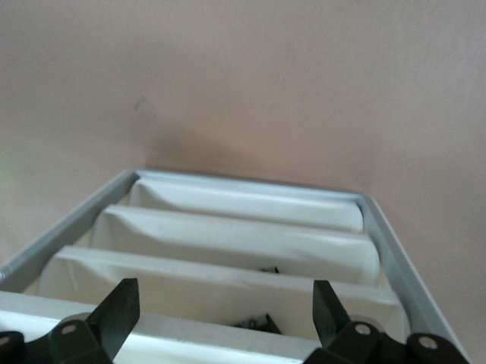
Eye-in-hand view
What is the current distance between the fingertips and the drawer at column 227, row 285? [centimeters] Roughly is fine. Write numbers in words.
Five centimetres
